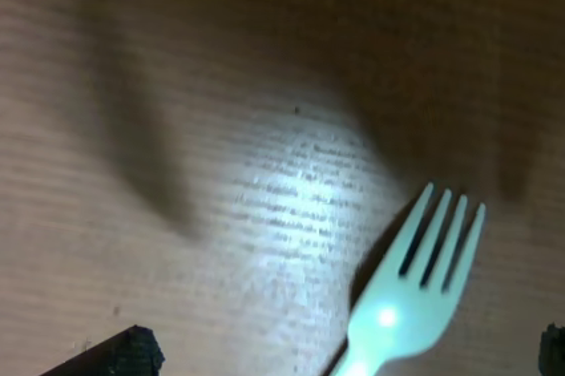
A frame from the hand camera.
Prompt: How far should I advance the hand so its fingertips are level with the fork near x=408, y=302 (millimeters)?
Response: 17 mm

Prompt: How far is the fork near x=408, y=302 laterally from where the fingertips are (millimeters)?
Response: Right by 17 mm

